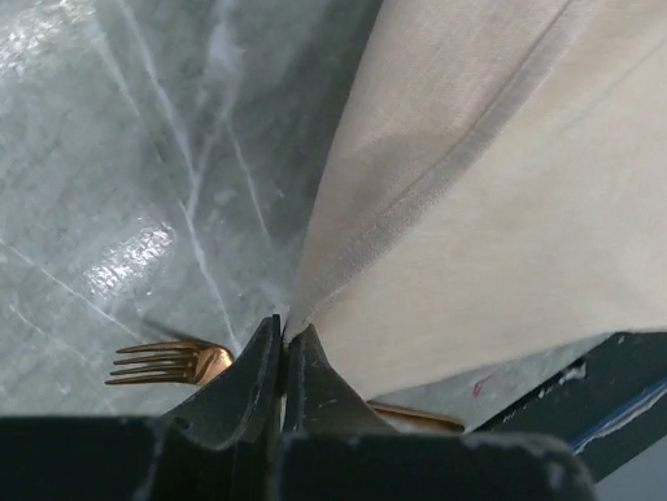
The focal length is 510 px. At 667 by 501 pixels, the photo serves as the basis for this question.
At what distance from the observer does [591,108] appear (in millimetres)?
244

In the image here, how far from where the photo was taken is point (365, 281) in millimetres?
244

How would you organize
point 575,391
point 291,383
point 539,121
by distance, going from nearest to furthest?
point 291,383 < point 539,121 < point 575,391

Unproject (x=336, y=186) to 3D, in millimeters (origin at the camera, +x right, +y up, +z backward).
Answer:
(1, 28, -224)

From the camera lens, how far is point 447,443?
0.033m

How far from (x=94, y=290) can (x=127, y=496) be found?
0.200 metres

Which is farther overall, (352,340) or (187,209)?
(352,340)

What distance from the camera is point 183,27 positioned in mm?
184

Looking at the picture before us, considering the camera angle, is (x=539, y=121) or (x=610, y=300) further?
(x=610, y=300)

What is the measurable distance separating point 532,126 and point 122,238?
188 millimetres

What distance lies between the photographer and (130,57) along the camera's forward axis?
0.182 m

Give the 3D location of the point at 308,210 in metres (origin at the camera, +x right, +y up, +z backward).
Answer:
(-0.011, 0.017, -0.227)

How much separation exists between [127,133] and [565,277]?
0.230m

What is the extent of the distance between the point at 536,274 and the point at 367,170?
11.5 cm

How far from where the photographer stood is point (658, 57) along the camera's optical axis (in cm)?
24.5

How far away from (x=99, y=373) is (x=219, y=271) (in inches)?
2.89

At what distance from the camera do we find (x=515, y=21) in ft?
0.721

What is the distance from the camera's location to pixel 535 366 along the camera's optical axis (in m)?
0.313

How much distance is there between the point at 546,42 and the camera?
225 mm

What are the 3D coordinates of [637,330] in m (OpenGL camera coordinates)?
(0.194, -0.051, -0.327)

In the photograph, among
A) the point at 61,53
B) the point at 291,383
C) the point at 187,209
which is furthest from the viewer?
the point at 187,209

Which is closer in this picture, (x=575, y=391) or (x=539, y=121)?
(x=539, y=121)

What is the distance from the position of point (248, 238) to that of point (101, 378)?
9.5 cm
